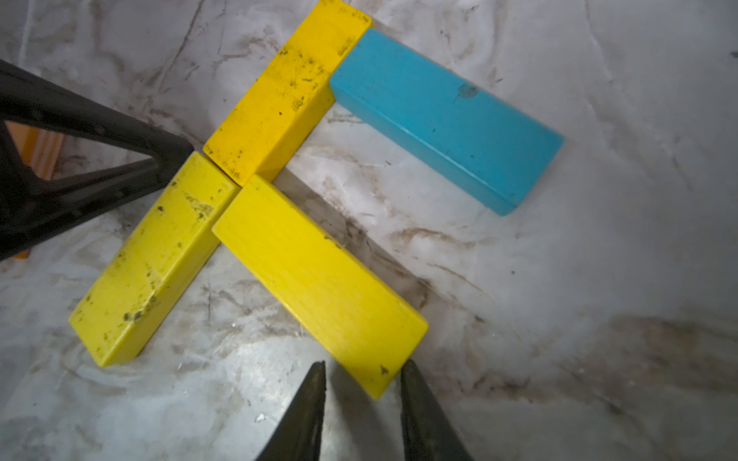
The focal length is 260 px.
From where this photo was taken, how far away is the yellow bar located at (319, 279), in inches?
4 inches.
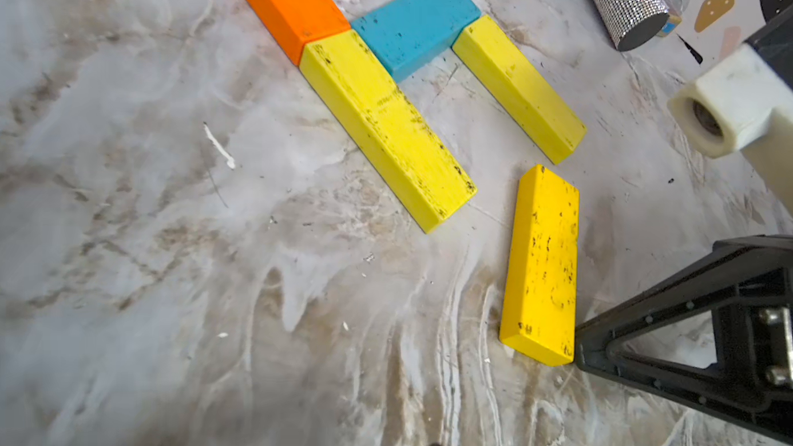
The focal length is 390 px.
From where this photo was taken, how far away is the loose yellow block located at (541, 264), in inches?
7 inches.
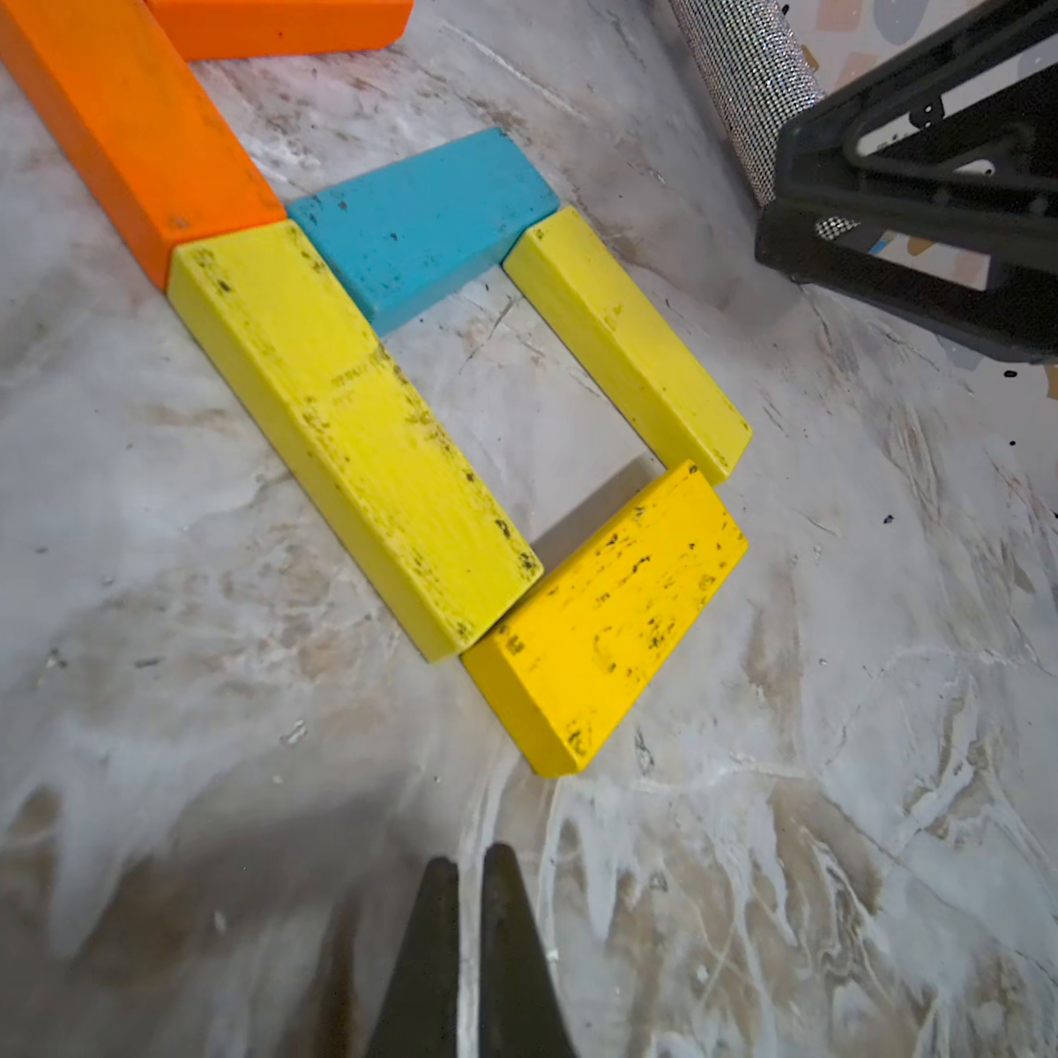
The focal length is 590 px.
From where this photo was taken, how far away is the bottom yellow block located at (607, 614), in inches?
5 inches.
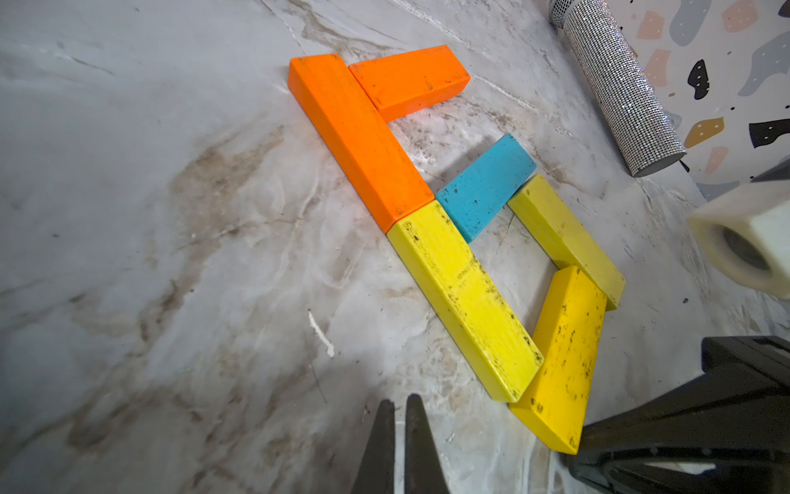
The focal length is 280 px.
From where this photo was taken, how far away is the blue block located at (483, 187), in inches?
6 inches.
